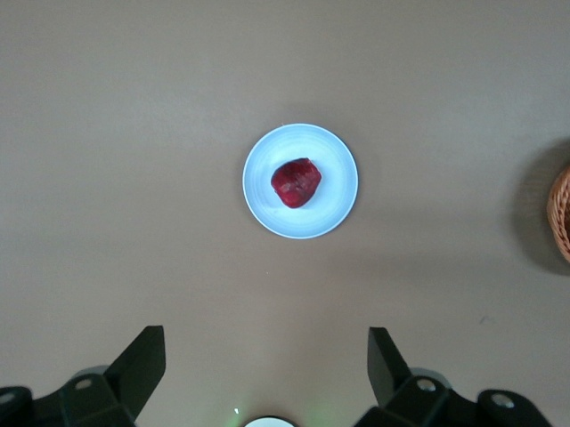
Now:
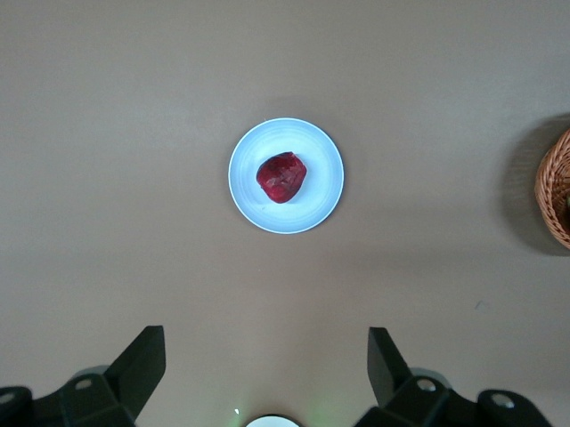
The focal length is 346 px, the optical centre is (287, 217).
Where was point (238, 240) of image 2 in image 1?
[248, 242]
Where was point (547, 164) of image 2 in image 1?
[561, 184]
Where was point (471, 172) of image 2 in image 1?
[484, 187]
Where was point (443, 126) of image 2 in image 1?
[459, 140]
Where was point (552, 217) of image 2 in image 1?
[563, 238]
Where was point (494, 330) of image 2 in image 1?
[498, 345]
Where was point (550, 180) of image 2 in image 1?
[564, 200]
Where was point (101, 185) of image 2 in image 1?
[116, 180]
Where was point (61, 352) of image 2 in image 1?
[65, 342]
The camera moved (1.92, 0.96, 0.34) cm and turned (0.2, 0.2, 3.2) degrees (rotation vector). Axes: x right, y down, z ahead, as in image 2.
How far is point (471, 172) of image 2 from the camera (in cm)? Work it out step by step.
Match in image 1: (484, 187)
Lens distortion: small
Without the rotation = (484, 187) rotated by (-0.2, -0.2, -3.2) degrees = (480, 177)
Disparity in x = 480 − 471 = 9 px, too small to triangulate
Estimated depth ≈ 60.1 cm
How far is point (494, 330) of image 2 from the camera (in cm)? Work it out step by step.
Match in image 1: (498, 345)
Lens distortion: small
Without the rotation = (498, 345) rotated by (-0.2, -0.2, -3.2) degrees = (503, 334)
Disparity in x = 503 − 494 = 9 px, too small to triangulate
Estimated depth ≈ 64.9 cm
